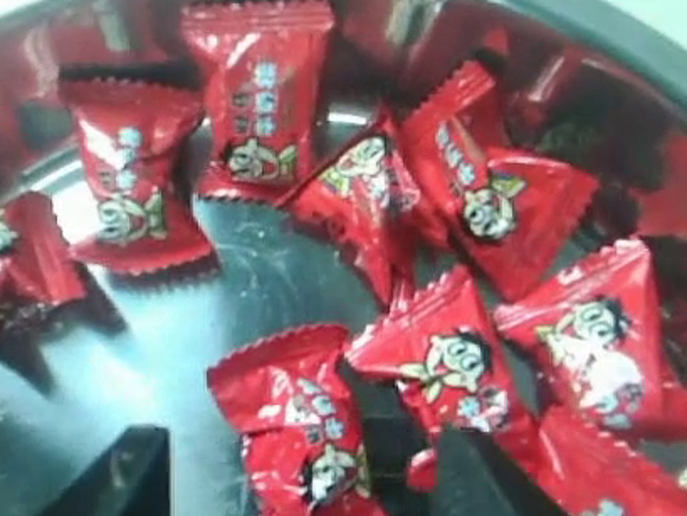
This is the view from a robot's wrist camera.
Query: Estimate the real-world distance between pixel 108,441 and pixel 220,145. Measure in inches. Tell me briefly.
Result: Around 2.5 inches.
Query: Locate any red candies and estimate the distance from the camera (inches).
Result: 301,436, 6.0 inches
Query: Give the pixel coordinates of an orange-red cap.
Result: The camera can't see the orange-red cap from here.
Query: Depth of pixel 375,474 from the viewer (inches)? Tell me briefly.
Result: 6.4 inches.
